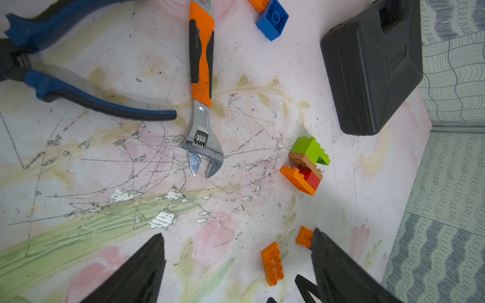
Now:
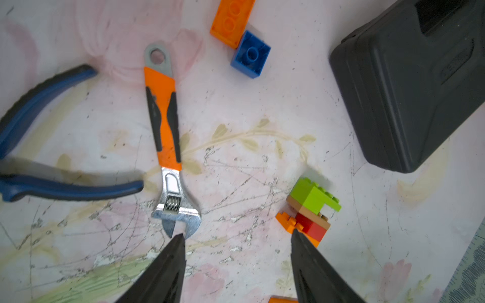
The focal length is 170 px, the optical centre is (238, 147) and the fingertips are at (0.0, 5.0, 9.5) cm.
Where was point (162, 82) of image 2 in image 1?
[205, 19]
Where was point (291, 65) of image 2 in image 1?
[296, 40]
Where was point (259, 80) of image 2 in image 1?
[274, 45]
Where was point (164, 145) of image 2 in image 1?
[201, 78]
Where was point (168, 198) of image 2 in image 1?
[197, 133]
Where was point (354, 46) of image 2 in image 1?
[342, 29]
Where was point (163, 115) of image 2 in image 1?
[203, 48]
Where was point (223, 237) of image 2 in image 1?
[237, 184]
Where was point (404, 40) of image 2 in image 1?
[373, 30]
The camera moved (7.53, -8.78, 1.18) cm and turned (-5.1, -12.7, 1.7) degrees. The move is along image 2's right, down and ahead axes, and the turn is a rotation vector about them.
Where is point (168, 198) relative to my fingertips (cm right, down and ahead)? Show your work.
Match in image 1: (197, 133)
Lens distortion: small
With the camera's turn undone = (197, 133) rotated by (5.1, 12.7, -1.7) degrees = (235, 119)
Parallax in y = 119 - 198 = -79 px
Pixels from centre = 119 - 147 = -28 px
Depth = (focal length × move down - pixels from centre × move ahead) / parallax = (170 × (-8.78) - (-28) × 1.18) / (-79) = (-1492.6 - (-33.04)) / (-79) = -1459.56 / (-79) = 18.5 cm
Right of the camera ≈ -7.7 cm
Down from the camera ≈ 5.2 cm
Offset = (right, down, depth) - fingertips = (-7.7, 5.2, 18.5) - (0.0, 5.0, 9.5) = (-7.7, 0.2, 9.0) cm
Between the fingers? no
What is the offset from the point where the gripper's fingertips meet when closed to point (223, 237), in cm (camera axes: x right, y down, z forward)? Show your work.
Match in image 1: (237, 184)
Lens distortion: small
With the camera's turn undone = (237, 184) rotated by (5.1, 12.7, -1.7) degrees = (276, 169)
Parallax in y = 169 - 237 = -68 px
Pixels from centre = 169 - 147 = 22 px
Depth = (focal length × move down - pixels from centre × move ahead) / parallax = (170 × (-8.78) - 22 × 1.18) / (-68) = (-1492.6 - 25.96) / (-68) = -1518.56 / (-68) = 22.3 cm
Right of the camera ≈ -2.0 cm
Down from the camera ≈ 11.1 cm
Offset = (right, down, depth) - fingertips = (-2.0, 11.1, 22.3) - (0.0, 5.0, 9.5) = (-2.0, 6.1, 12.8) cm
Between the fingers? no
